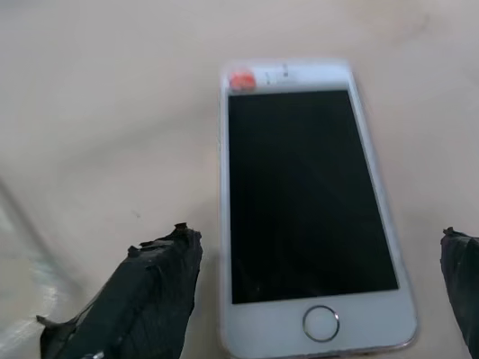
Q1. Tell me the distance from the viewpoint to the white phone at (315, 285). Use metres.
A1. Estimated at 0.104 m.

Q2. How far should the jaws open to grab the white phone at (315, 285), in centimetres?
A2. About 5.5 cm, judging by the image.

